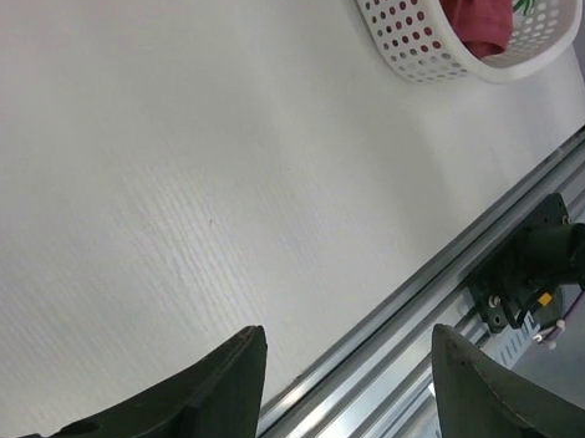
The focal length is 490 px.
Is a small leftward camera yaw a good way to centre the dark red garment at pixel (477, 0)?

No.

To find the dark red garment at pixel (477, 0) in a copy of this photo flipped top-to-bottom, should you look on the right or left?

Right.

